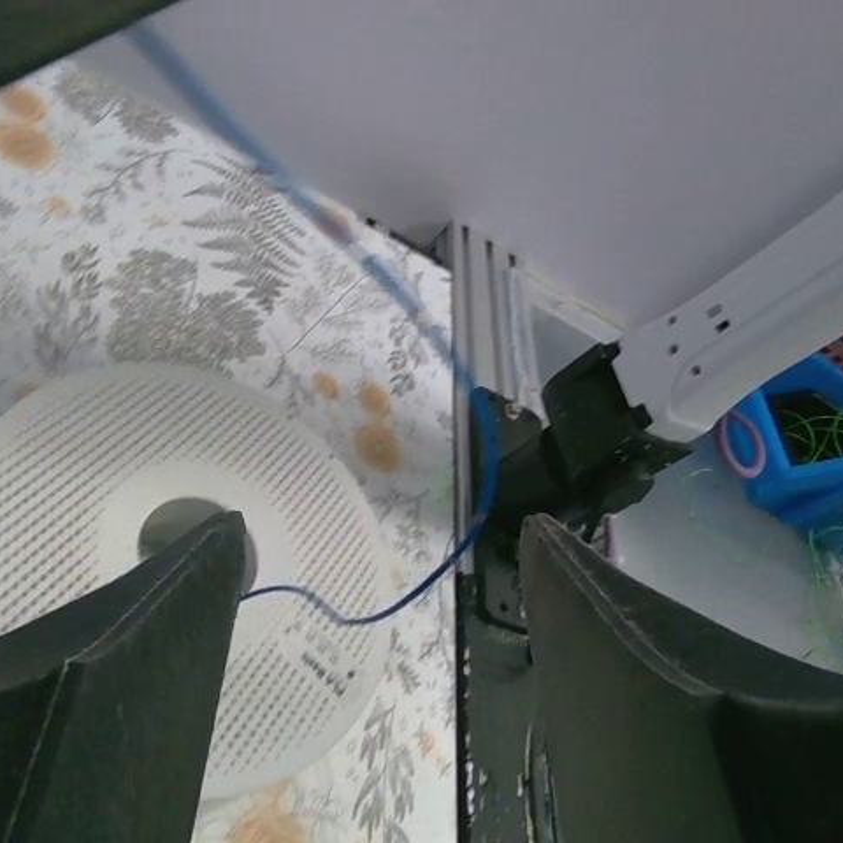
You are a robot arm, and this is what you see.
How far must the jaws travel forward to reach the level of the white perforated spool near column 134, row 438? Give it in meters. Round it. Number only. 0.13
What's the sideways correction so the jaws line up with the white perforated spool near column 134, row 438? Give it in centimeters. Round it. left by 12
